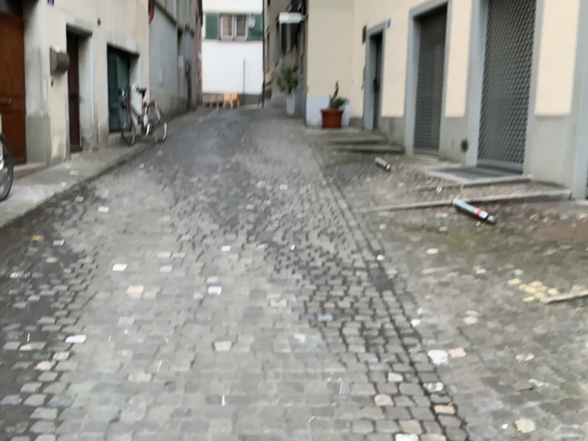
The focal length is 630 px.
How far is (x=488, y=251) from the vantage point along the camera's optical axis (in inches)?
187

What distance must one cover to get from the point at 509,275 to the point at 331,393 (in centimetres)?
194

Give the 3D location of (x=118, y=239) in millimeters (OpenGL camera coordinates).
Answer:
(-1375, -152, -5016)

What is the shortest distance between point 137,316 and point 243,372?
0.88m

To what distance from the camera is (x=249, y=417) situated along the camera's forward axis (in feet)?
8.45

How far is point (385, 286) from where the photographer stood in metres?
4.13

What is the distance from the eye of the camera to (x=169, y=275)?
4.20 meters

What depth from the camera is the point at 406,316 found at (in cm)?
366

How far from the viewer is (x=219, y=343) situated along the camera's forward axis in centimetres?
324

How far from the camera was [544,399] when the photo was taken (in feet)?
8.98

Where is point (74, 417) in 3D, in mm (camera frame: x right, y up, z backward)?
(-869, -780, -2531)

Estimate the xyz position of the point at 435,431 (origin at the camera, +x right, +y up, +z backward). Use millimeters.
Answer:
(565, -844, -2521)

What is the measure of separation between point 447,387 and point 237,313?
4.23 feet

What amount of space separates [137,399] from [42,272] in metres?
1.89

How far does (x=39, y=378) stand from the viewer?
282 centimetres

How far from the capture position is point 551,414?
2627 mm
